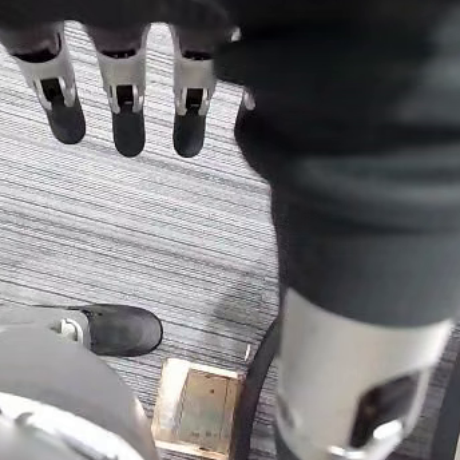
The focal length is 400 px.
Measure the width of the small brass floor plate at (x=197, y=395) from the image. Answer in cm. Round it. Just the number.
10

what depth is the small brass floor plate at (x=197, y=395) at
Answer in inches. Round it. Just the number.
21

